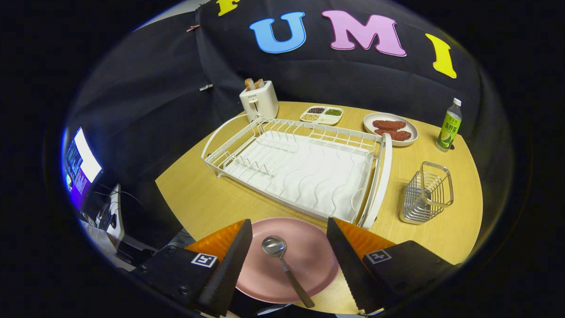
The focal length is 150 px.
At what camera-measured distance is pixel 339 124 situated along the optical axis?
0.507 metres

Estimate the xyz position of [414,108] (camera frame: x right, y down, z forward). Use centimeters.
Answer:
(58.2, -26.3, 46.0)

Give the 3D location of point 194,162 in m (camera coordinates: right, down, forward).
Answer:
(-0.323, 0.012, 0.502)

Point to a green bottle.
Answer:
[449, 125]

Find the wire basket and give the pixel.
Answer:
(426, 192)

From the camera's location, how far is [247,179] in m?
0.372

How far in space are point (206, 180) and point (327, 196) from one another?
1.114ft

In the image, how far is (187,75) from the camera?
69.9cm

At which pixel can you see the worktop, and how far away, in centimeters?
[211,202], 34.4 centimeters

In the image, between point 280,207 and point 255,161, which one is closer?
point 280,207

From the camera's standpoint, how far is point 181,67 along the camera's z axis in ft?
2.070

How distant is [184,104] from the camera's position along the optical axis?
76.9 centimetres

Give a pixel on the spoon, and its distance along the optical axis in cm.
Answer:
(286, 268), 18.2 cm

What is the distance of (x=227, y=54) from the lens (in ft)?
2.199

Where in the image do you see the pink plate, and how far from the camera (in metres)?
[309, 258], 0.191 metres

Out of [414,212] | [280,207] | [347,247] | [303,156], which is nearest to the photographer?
[347,247]

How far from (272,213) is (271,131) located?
1.051 ft

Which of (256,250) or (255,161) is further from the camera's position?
(255,161)

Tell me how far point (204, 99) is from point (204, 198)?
2.705ft

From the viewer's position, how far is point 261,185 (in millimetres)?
347

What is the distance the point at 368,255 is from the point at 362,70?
704 millimetres

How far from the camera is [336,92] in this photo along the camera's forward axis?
0.618 m

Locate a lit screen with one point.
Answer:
(80, 167)
